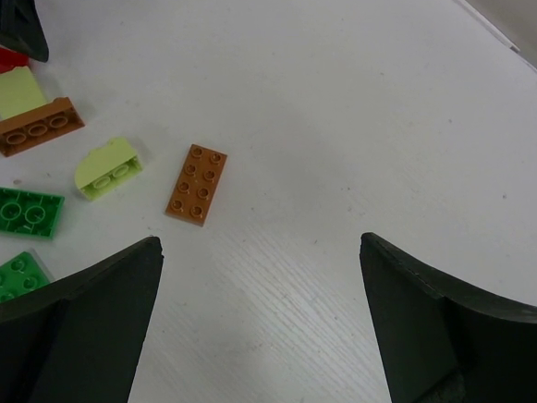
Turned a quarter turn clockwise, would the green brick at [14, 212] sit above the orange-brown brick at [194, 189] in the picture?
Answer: Yes
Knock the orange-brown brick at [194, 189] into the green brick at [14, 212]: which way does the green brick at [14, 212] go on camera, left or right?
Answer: Left
